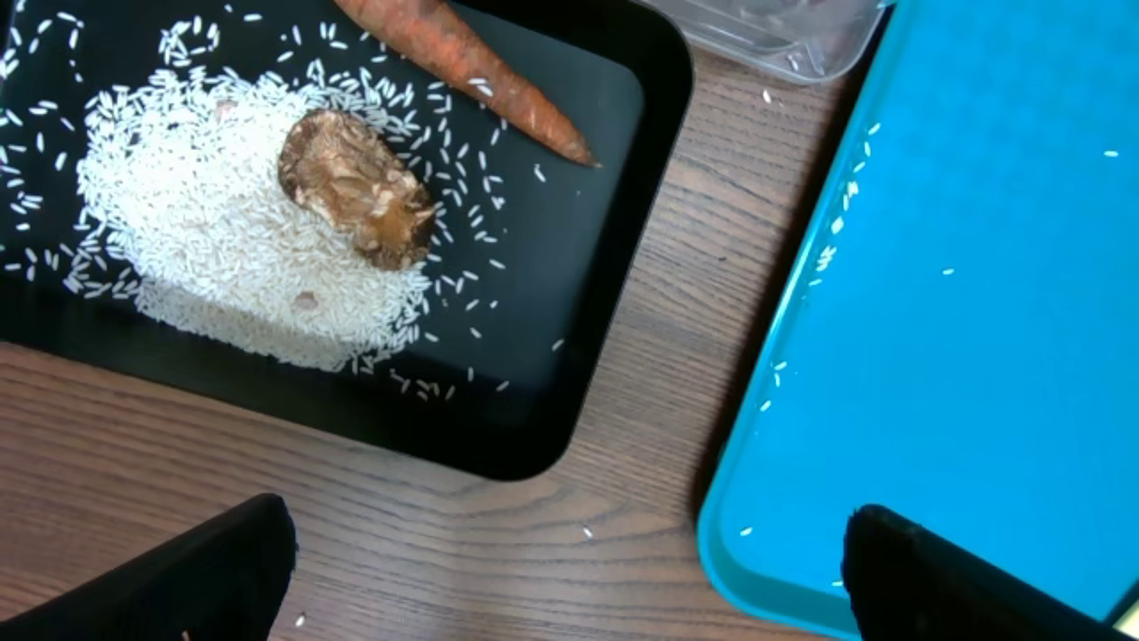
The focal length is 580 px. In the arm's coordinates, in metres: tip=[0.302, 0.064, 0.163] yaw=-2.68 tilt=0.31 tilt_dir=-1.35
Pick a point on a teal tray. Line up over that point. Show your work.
Teal tray: pixel (944, 397)
Going straight down, the gripper lands at: (540, 340)
Error right in the picture: about 0.197 m
Error up in the picture: about -0.030 m
Picture right, in the arm's axes = (cos(yaw), sin(yaw)) = (cos(-2.68), sin(-2.68)) = (-0.895, -0.445)
Picture up, in the arm's axes = (-sin(yaw), cos(yaw)) = (0.445, -0.895)
Move = error right * picture right + error up * picture up = 0.197 * (-0.895, -0.445) + (-0.030) * (0.445, -0.895) = (-0.190, -0.061) m
Target = tip + move = (0.302, 0.064) + (-0.190, -0.061) = (0.112, 0.003) m
Distance to move = sqrt((-0.190)^2 + (-0.061)^2) = 0.200 m
Lined up to begin with (within 0.02 m)? 0.200 >= 0.02, so no
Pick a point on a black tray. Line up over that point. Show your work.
Black tray: pixel (598, 50)
Going straight down, the gripper lands at: (540, 340)
Error right in the picture: about 0.024 m
Error up in the picture: about 0.123 m
Picture right, in the arm's axes = (cos(yaw), sin(yaw)) = (cos(-2.68), sin(-2.68)) = (-0.895, -0.445)
Picture up, in the arm's axes = (-sin(yaw), cos(yaw)) = (0.445, -0.895)
Move = error right * picture right + error up * picture up = 0.024 * (-0.895, -0.445) + 0.123 * (0.445, -0.895) = (0.033, -0.121) m
Target = tip + move = (0.302, 0.064) + (0.033, -0.121) = (0.335, -0.057) m
Distance to move = sqrt(0.033^2 + (-0.121)^2) = 0.125 m
Lined up to begin with (within 0.02 m)? 0.125 >= 0.02, so no
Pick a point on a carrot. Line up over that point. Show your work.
Carrot: pixel (420, 27)
Going straight down, the gripper lands at: (540, 340)
Error right in the picture: about -0.045 m
Error up in the picture: about 0.124 m
Picture right, in the arm's axes = (cos(yaw), sin(yaw)) = (cos(-2.68), sin(-2.68)) = (-0.895, -0.445)
Picture up, in the arm's axes = (-sin(yaw), cos(yaw)) = (0.445, -0.895)
Move = error right * picture right + error up * picture up = -0.045 * (-0.895, -0.445) + 0.124 * (0.445, -0.895) = (0.095, -0.091) m
Target = tip + move = (0.302, 0.064) + (0.095, -0.091) = (0.397, -0.027) m
Distance to move = sqrt(0.095^2 + (-0.091)^2) = 0.132 m
Lined up to begin with (within 0.02 m)? 0.132 >= 0.02, so no
